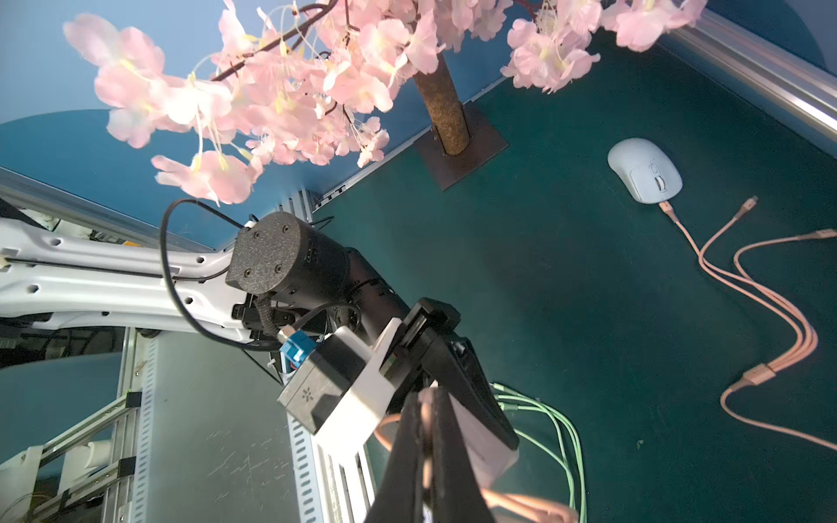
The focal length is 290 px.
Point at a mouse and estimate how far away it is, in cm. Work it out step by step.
Location: (649, 175)
Opposite edges: (623, 140), (667, 199)
Size in pixels = sqrt((667 - 623)^2 + (199 - 140)^2) = 74 px
Actual size ≈ 10.1 cm
Distance = focal length * actual size / size in pixels = 290 * 10.1 / 74 = 39.6 cm
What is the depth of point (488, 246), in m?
0.495
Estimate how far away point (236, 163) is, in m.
0.195
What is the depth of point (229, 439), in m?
0.546
